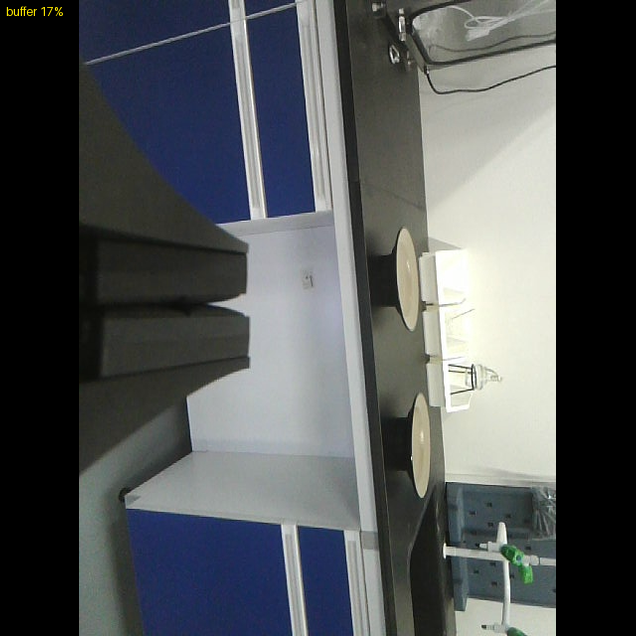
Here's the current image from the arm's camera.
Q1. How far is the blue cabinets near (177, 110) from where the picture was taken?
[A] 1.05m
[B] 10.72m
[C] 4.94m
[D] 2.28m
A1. A

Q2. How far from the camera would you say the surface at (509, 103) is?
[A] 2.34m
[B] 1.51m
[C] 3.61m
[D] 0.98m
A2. B

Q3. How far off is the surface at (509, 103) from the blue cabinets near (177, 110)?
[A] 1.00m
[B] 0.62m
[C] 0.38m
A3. A

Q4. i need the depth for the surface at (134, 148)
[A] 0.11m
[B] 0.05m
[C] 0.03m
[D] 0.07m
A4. D

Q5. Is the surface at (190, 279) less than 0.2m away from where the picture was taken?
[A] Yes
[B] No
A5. A

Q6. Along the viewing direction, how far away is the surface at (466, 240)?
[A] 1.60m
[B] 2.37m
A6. A

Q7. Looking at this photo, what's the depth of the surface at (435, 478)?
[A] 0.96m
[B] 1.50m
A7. B

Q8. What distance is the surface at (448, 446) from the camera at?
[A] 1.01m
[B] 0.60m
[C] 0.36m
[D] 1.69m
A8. D

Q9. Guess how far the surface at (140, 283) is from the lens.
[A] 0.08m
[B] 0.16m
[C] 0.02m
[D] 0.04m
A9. A

